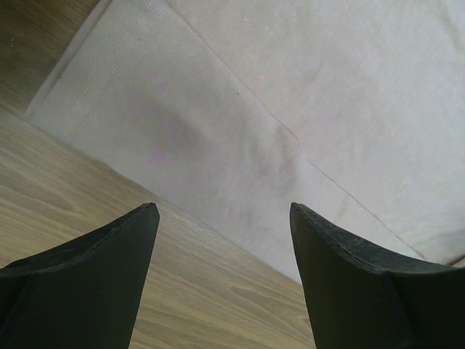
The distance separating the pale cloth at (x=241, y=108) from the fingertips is 8.4 cm.
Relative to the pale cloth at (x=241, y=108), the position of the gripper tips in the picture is lower.
